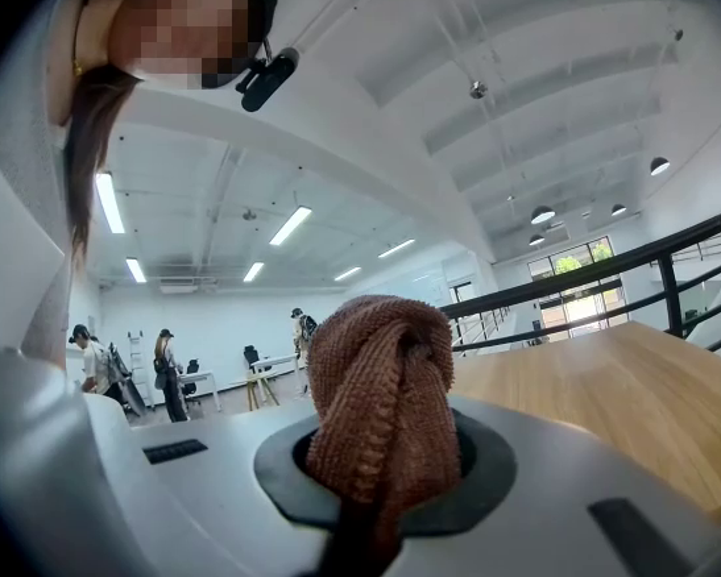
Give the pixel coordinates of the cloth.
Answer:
[382,390]

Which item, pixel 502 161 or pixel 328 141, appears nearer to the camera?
pixel 328 141

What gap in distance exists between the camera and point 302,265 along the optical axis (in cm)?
702.9

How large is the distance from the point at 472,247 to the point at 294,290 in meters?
6.306

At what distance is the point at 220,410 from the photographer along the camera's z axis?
3.637 m

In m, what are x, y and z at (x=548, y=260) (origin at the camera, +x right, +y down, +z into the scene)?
(6.321, -0.996, 4.975)

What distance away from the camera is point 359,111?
1.732 m

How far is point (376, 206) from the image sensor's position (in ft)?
15.265

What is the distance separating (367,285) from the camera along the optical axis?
7.063 meters

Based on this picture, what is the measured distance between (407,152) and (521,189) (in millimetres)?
3910

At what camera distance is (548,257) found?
495.3 centimetres

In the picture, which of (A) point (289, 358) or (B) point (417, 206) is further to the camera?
(A) point (289, 358)

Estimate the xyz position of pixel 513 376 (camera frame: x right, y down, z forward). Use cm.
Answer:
(48.0, 28.5, 49.5)

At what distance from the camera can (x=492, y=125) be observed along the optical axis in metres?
2.401

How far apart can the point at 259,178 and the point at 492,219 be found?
246.02 inches

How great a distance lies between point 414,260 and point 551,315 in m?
5.763

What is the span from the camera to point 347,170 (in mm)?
1436

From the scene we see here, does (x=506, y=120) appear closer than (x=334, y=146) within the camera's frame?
No
